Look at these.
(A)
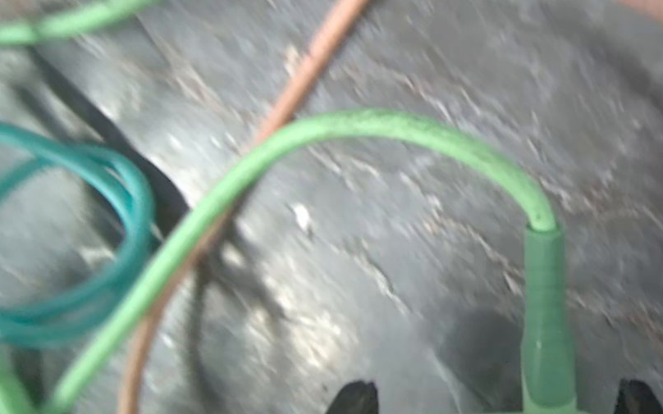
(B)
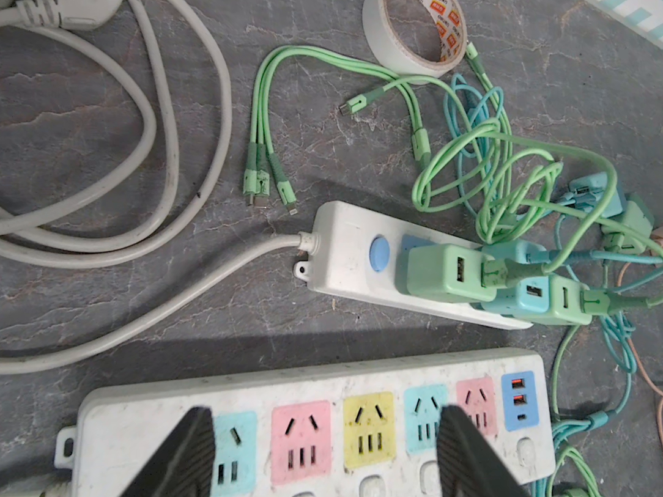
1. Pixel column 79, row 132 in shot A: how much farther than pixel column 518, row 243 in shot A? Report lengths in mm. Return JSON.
{"estimate_mm": 29}
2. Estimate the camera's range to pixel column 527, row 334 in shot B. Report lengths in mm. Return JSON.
{"estimate_mm": 358}
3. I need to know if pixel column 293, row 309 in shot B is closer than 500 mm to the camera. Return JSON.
{"estimate": true}
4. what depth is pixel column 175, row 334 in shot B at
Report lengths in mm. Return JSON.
{"estimate_mm": 226}
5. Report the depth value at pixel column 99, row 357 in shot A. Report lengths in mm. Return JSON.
{"estimate_mm": 134}
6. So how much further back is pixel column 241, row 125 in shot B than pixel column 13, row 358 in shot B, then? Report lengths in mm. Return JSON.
{"estimate_mm": 67}
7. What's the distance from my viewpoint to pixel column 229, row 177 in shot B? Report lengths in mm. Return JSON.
{"estimate_mm": 248}
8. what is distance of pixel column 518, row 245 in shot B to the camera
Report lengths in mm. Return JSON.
{"estimate_mm": 259}
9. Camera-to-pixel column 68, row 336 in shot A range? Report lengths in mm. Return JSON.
{"estimate_mm": 135}
